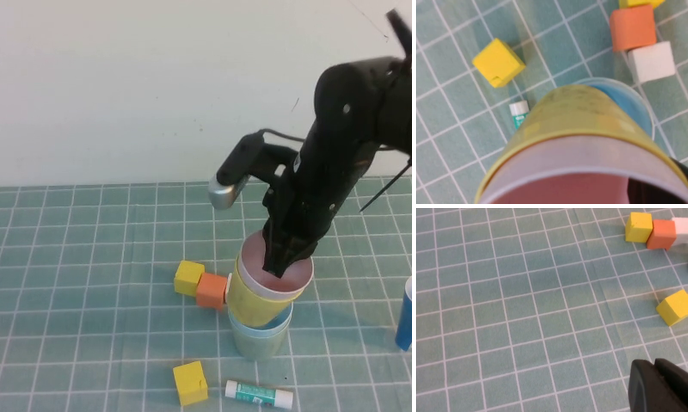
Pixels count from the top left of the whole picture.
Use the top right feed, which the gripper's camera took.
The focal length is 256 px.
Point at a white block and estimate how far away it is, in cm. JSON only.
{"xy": [652, 61], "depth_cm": 23.6}
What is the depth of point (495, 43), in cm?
24.6
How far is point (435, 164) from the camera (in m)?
0.296
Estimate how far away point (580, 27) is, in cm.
26.5
